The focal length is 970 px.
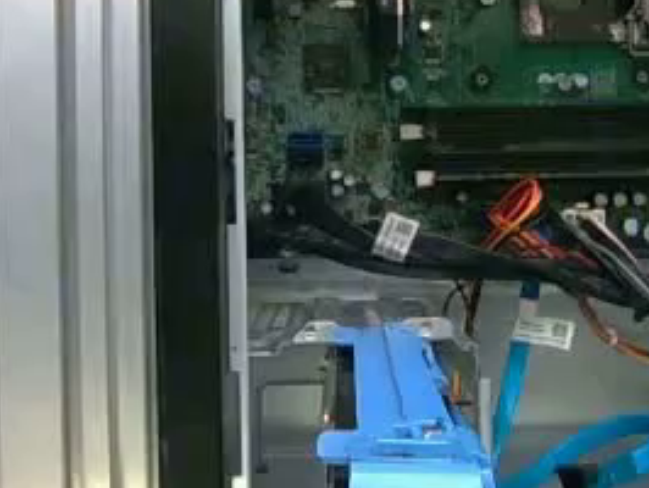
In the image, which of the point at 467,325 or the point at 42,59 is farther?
the point at 42,59

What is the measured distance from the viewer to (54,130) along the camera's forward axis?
1.511 feet

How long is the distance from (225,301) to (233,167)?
0.133 ft

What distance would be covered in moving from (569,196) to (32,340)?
0.852 ft

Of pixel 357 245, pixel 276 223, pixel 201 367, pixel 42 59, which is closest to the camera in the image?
pixel 201 367

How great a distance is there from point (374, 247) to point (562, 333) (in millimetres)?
93

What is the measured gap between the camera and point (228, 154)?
0.962ft

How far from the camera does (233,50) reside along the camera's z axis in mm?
291

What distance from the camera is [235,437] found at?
0.977ft

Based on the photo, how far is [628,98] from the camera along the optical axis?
1.452 ft

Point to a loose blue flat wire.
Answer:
(596, 430)

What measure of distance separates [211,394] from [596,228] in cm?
19.7

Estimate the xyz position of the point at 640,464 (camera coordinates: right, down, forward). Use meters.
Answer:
(0.103, 0.072, 0.320)

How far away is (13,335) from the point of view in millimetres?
466

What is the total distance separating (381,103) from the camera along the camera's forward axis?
442 mm

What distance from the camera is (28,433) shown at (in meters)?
0.469

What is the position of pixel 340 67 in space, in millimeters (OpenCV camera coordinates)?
(7, -81, 440)

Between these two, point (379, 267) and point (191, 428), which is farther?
point (379, 267)
